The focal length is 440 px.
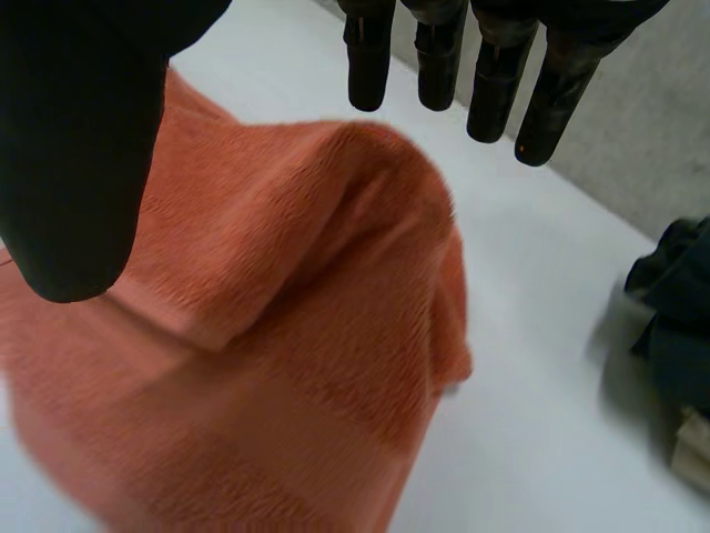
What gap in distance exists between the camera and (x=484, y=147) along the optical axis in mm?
605

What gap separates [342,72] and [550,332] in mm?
419

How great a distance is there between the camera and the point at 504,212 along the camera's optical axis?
0.471m

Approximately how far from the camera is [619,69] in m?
0.583

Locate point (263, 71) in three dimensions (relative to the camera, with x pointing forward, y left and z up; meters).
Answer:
(0.469, 0.094, 0.206)

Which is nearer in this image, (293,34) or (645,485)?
(645,485)

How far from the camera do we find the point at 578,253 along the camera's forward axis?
18.86 inches

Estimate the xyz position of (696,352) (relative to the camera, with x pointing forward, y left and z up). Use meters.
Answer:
(0.252, -0.201, -0.052)

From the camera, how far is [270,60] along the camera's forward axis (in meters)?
0.501

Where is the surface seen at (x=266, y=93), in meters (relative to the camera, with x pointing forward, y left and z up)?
(0.436, 0.084, 0.169)

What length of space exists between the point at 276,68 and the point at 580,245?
40.1 cm

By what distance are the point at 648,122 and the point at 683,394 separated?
47.4 centimetres

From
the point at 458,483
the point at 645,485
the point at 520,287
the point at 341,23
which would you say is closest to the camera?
the point at 458,483

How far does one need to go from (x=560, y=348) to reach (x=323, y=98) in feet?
1.142

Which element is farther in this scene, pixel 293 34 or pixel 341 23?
pixel 341 23

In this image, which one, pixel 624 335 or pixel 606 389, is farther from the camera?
pixel 624 335

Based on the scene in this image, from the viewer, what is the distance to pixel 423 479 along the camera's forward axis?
21.2cm

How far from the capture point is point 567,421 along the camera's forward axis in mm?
281

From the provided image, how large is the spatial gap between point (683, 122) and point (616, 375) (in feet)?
1.373

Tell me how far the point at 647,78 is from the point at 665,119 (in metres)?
0.059

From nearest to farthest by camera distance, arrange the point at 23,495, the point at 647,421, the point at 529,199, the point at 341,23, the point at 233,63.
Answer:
the point at 23,495 → the point at 647,421 → the point at 233,63 → the point at 529,199 → the point at 341,23

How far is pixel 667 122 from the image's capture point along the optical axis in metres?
0.574

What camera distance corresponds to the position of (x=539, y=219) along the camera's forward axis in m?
0.501
